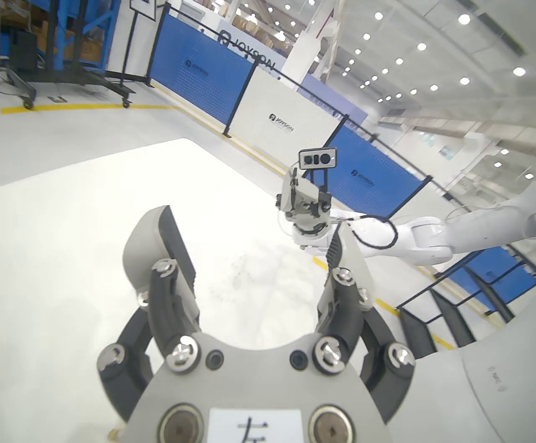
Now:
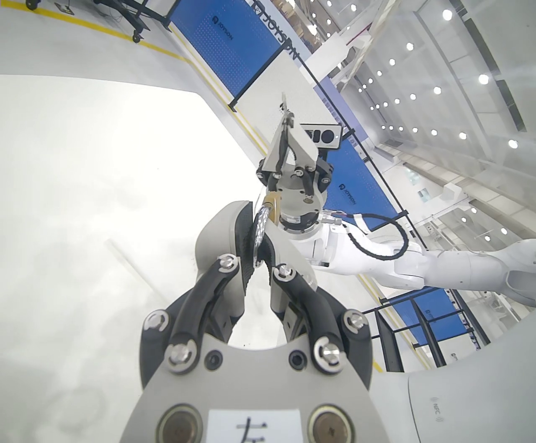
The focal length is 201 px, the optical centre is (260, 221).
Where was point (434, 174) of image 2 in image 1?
[450, 128]
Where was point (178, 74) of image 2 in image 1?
[171, 121]
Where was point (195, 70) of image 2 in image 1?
[185, 113]
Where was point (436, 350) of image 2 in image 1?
[507, 313]
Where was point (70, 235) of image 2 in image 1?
[101, 294]
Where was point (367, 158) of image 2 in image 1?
[373, 138]
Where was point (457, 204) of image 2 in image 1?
[484, 151]
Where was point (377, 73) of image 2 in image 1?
[355, 52]
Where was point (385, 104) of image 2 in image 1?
[374, 77]
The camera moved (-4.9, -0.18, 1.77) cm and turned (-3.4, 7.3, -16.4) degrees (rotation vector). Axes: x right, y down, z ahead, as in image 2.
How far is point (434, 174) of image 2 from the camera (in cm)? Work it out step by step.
Same point in image 1: (450, 128)
Lens distortion: too large to triangulate
Estimated depth ≈ 486.1 cm
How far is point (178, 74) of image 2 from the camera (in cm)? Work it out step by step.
Same point in image 1: (171, 121)
Lens distortion: too large to triangulate
Estimated depth ≈ 218.9 cm
